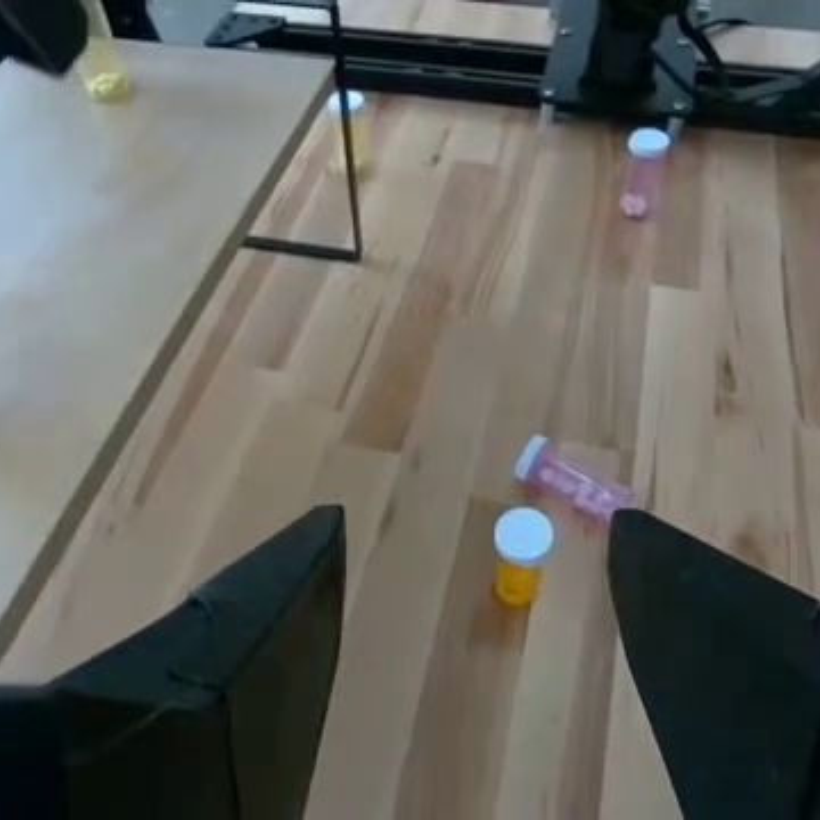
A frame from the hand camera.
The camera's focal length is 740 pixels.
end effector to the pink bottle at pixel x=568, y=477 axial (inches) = 11.1
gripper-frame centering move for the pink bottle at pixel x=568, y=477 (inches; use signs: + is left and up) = [-2.7, -4.6]
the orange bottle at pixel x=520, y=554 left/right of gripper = right
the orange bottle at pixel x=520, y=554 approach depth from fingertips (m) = 0.195
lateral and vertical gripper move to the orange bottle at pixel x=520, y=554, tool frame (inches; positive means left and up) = [-1.3, -4.6]
